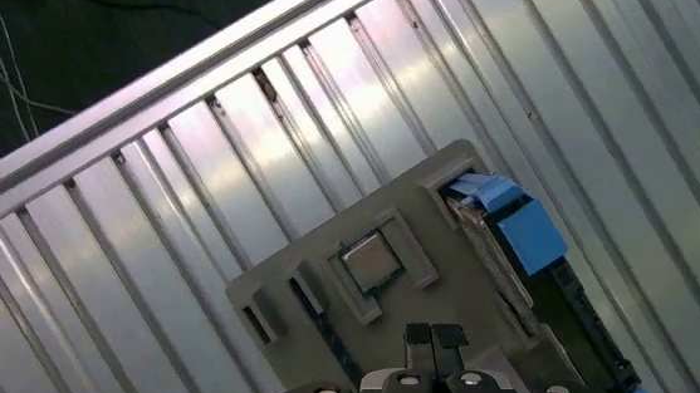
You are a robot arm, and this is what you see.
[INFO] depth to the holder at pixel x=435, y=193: 32.3 centimeters
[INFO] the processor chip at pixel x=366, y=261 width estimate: 3.2 centimeters
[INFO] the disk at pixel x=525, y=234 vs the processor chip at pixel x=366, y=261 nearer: the disk
